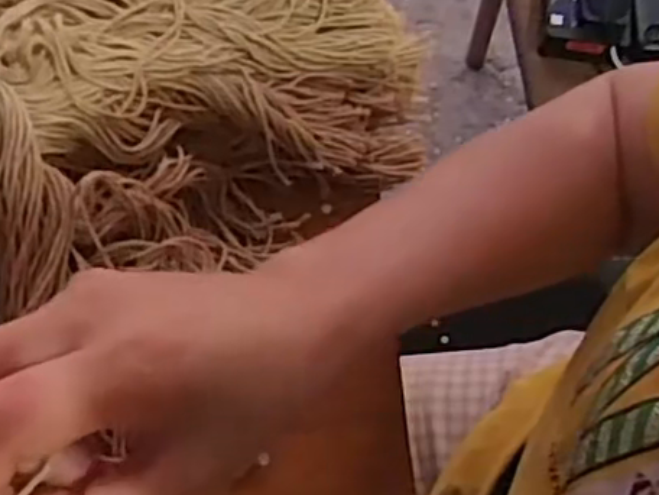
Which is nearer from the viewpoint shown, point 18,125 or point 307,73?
point 18,125

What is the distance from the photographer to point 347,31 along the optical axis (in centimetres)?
40.8

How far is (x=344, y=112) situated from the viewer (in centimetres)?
40.7

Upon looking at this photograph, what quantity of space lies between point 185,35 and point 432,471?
297 mm

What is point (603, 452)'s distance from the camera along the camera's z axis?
0.302 meters

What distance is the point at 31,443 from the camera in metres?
0.207

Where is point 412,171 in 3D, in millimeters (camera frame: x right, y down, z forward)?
(39, -36, 414)

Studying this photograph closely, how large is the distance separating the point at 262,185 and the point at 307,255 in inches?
3.83

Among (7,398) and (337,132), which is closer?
(7,398)

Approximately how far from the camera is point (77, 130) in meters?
0.354

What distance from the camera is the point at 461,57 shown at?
1230 millimetres

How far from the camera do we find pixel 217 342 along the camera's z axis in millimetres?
245

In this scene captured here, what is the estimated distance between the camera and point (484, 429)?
506 mm

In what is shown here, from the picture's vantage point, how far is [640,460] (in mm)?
284

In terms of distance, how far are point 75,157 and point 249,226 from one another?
8.5 centimetres

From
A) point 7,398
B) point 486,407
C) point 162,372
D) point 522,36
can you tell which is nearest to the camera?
point 7,398

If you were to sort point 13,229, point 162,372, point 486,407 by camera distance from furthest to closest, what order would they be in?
point 486,407
point 13,229
point 162,372

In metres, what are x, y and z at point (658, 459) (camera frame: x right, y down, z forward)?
(0.102, 0.066, 0.278)

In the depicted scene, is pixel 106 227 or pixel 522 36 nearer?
pixel 106 227

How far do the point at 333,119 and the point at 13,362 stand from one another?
214 mm

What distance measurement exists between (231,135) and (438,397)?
242mm

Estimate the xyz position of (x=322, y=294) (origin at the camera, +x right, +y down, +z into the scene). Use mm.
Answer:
(-2, 16, 293)

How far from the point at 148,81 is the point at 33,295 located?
0.103m
